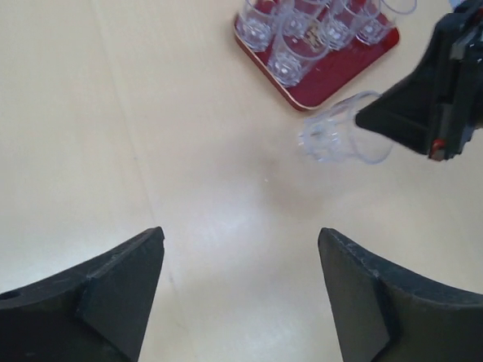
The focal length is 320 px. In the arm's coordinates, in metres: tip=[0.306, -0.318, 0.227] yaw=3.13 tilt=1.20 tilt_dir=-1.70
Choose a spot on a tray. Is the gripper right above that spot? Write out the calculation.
Tray: at (349, 73)
Spot straight below the gripper: (194, 270)
Gap right in the image ≈ 0.211 m
Gap up in the image ≈ 0.284 m
Image right, in the arm's axes = (cos(yaw), sin(yaw)) = (cos(3.13), sin(3.13)) = (-1.000, 0.012)
Image up, in the arm's axes = (-sin(yaw), cos(yaw)) = (-0.012, -1.000)
Move = gap right × image right + gap up × image up = 0.211 × (-1.000, 0.012) + 0.284 × (-0.012, -1.000) = (-0.214, -0.281) m
Target = tip + move = (0.306, -0.318) + (-0.214, -0.281) = (0.092, -0.599) m
Distance to move = √((-0.214)² + (-0.281)²) = 0.353 m
Lined up (within 0.02 m)? 0.353 ≥ 0.02, so no
